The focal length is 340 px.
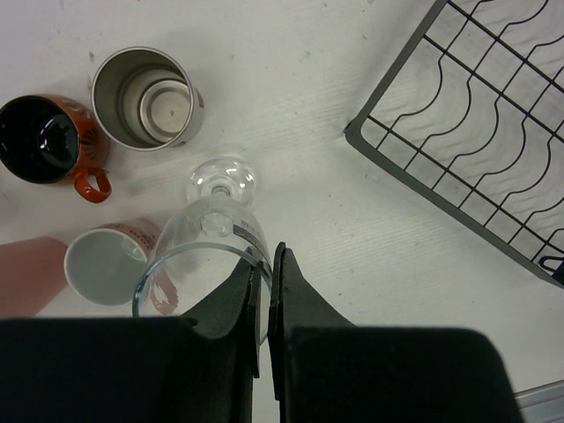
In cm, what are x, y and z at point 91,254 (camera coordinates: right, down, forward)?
(-16.1, 3.3, 28.0)

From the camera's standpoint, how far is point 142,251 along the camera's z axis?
10.83 inches

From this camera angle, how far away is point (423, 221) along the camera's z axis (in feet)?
1.229

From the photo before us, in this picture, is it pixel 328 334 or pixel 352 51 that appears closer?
pixel 328 334

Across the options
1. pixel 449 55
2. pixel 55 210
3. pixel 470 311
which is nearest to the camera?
pixel 449 55

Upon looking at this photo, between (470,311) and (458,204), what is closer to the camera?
(458,204)

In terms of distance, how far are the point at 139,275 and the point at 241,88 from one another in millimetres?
200

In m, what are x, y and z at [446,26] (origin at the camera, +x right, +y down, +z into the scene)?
(0.150, -0.177, 0.320)

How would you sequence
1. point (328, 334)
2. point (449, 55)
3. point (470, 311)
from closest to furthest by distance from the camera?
1. point (328, 334)
2. point (449, 55)
3. point (470, 311)

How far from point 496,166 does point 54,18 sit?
0.454m

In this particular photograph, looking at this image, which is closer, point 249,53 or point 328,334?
point 328,334

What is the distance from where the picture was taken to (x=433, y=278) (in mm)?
387

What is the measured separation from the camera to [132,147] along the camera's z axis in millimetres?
267

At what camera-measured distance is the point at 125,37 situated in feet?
1.073

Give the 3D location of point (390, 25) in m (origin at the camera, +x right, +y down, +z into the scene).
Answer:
(0.103, -0.187, 0.338)

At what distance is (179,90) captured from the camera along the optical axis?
1.106 ft

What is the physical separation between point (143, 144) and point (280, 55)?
159 mm

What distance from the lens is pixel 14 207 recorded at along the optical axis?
0.349 meters

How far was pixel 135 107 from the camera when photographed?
32.0 centimetres

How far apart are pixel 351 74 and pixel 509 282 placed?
29.6cm

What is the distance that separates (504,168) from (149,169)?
362 millimetres

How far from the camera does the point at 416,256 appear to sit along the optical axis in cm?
38.1

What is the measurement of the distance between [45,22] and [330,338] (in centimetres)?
41.4
